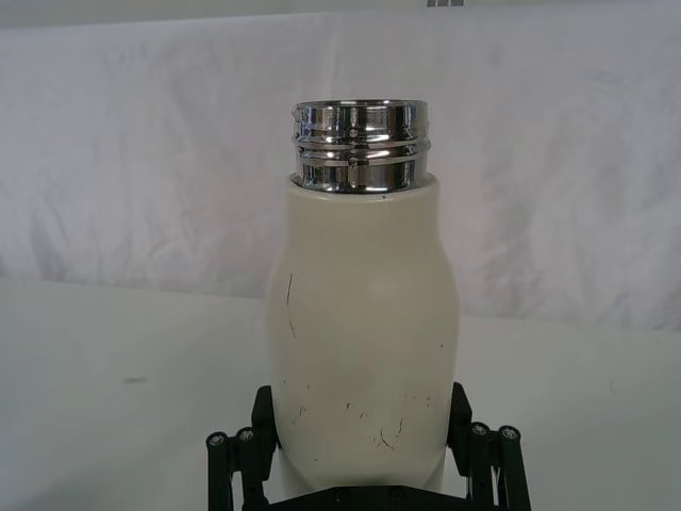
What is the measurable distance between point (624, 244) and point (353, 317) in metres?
0.464

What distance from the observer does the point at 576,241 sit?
47.4 cm

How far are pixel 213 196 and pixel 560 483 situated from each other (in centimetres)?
46.3

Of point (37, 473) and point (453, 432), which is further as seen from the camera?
point (37, 473)

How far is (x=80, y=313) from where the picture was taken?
474 mm

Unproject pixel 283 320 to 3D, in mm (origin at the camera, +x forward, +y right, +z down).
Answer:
(135, -19, 19)

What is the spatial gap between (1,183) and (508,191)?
678 mm

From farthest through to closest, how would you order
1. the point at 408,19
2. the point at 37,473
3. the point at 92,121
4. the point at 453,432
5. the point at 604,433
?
the point at 92,121 → the point at 408,19 → the point at 604,433 → the point at 37,473 → the point at 453,432

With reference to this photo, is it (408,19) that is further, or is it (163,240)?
(163,240)

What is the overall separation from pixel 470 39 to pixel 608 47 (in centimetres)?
13.1

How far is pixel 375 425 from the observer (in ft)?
0.451

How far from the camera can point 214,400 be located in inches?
13.25

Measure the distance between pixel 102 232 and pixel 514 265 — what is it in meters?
0.552

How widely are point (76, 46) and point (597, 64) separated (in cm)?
58.3

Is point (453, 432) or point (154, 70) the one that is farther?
point (154, 70)

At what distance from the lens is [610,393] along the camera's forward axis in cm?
33.7

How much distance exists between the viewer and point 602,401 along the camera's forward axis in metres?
0.328

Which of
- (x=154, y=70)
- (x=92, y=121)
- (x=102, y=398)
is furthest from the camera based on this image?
(x=92, y=121)

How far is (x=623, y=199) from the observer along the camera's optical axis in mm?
450

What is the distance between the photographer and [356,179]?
0.117 meters

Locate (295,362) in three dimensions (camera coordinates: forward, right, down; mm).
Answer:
(137, -16, 33)

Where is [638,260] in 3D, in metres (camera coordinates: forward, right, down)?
(0.470, 0.334, -0.002)

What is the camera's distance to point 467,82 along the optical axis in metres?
0.435
